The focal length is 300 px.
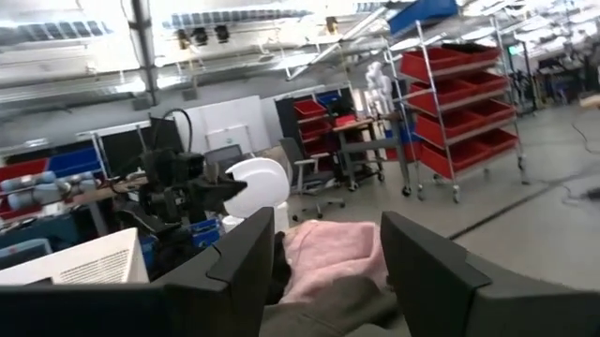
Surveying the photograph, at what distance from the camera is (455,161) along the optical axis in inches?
116.46

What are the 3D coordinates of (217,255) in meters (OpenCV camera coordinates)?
(-0.019, 0.019, 0.069)

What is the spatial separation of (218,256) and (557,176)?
369.2 centimetres

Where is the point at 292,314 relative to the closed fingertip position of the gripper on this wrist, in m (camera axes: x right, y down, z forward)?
(-0.018, 0.113, 0.168)

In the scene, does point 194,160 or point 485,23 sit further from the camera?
point 485,23

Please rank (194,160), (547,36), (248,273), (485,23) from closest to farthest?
(248,273), (194,160), (485,23), (547,36)

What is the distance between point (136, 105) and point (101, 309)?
565.1 cm

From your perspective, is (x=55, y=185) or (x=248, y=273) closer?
(x=248, y=273)

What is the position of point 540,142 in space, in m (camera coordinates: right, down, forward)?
(3.291, -0.386, 4.131)

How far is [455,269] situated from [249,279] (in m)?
0.05

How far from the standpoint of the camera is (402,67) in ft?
10.38

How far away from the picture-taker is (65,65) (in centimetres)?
382.5

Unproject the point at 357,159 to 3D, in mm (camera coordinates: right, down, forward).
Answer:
(874, -172, 4682)

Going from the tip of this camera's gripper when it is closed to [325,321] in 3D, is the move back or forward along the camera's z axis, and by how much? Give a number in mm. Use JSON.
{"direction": "forward", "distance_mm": 145}

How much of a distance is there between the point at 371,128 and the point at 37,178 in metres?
3.83

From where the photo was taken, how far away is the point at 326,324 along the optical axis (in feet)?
0.83

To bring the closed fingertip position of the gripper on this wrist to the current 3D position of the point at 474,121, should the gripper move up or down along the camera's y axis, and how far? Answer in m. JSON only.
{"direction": "up", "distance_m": 0.522}

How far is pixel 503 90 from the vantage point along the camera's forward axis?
328.9 centimetres

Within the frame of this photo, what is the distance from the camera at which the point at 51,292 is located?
0.113ft

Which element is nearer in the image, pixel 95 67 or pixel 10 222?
pixel 10 222

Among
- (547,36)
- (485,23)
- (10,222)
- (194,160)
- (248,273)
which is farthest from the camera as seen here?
(547,36)

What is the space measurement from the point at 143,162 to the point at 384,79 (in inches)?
129.15

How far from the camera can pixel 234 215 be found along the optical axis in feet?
6.38

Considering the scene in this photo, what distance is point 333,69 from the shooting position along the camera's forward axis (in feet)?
18.27

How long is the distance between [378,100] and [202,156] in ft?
10.50

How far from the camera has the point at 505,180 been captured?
312.4 centimetres

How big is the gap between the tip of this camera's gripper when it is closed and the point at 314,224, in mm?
448
